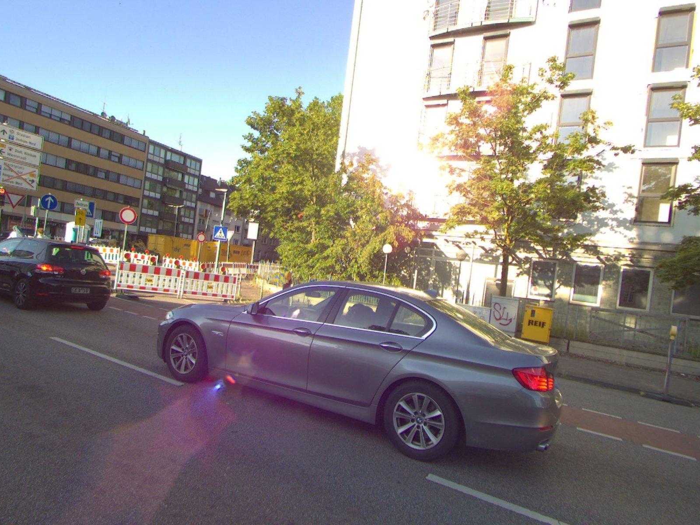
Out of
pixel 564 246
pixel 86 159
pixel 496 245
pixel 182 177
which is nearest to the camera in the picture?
pixel 564 246

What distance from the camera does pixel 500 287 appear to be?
16794mm

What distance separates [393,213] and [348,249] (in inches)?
186

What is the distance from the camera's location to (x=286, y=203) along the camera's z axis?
21.5 metres

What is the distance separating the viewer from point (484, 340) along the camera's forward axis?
3.94 m

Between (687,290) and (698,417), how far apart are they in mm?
10700

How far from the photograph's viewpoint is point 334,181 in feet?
59.9

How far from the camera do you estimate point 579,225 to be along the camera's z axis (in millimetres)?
17833

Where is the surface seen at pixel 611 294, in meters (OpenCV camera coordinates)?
(10.06, 1.19, 17.21)

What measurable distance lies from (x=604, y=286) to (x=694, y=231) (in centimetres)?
338

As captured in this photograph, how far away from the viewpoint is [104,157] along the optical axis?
6086 cm

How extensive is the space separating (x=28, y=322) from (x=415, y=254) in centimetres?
1606

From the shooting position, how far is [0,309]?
830 cm

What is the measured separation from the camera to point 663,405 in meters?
8.51

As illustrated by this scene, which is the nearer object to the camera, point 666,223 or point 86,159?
point 666,223

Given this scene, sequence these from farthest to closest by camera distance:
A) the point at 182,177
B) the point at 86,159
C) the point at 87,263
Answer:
1. the point at 182,177
2. the point at 86,159
3. the point at 87,263

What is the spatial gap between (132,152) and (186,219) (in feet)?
48.1

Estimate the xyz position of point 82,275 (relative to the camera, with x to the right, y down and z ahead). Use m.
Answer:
(-5.75, 0.27, 8.99)

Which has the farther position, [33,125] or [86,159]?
[86,159]

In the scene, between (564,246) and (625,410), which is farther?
(564,246)

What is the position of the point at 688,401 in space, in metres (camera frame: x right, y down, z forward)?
(6.88, 2.73, 9.10)

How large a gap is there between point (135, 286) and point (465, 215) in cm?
1336

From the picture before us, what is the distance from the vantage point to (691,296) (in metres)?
16.3
